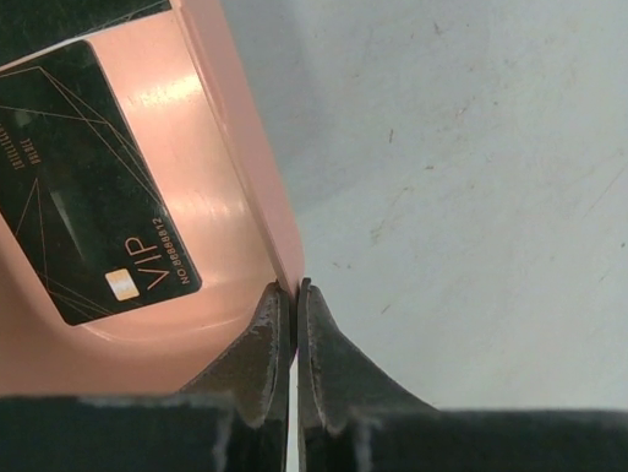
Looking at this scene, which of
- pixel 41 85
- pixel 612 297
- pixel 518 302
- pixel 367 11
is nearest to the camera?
pixel 41 85

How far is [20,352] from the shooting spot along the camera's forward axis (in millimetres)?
162

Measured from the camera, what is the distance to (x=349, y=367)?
87 millimetres

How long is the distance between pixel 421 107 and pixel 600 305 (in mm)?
303

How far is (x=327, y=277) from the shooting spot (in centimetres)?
29.5

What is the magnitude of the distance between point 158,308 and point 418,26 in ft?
0.665

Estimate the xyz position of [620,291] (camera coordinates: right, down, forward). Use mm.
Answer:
(285, 51, 496)

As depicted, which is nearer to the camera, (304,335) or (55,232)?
(304,335)

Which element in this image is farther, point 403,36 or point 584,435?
point 403,36

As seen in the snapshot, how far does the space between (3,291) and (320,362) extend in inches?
4.85

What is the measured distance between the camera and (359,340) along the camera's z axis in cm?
32.4

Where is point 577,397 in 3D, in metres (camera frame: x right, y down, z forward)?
(0.252, 0.155, 0.510)

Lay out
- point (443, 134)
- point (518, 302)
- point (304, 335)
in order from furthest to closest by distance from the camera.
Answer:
point (518, 302)
point (443, 134)
point (304, 335)

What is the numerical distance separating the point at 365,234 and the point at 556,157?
0.571 feet

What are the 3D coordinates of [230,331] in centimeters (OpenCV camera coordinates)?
(-2.8, 3.2, 17.8)

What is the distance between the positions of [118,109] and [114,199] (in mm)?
28

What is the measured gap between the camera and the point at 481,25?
307mm

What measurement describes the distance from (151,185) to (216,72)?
0.046 meters

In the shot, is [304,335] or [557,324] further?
[557,324]

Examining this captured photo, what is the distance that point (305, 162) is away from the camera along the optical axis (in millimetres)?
267

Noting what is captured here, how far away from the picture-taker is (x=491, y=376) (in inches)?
16.40

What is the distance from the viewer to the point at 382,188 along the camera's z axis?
11.79 inches

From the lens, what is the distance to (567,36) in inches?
13.86
